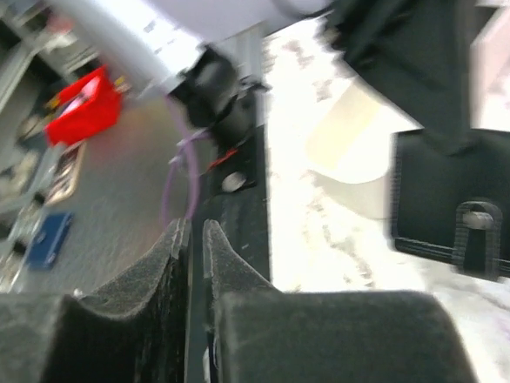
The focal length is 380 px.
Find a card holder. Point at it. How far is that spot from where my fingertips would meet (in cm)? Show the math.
Where the fingertips would meet: pixel (197, 226), depth ≈ 14.9 cm
Card holder: pixel (484, 201), depth ≈ 20.3 cm
Forward = object depth − fingertip depth = 20.3 − 14.9 = 5.4 cm
Right of the fingertips ≈ 15.4 cm
Down from the fingertips ≈ -0.6 cm
Straight-line distance = √(forward² + right² + down²) = √(5.4² + 15.4² + (-0.6)²) = 16.3 cm
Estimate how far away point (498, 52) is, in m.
0.38
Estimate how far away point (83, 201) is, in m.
0.71
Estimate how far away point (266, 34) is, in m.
0.73
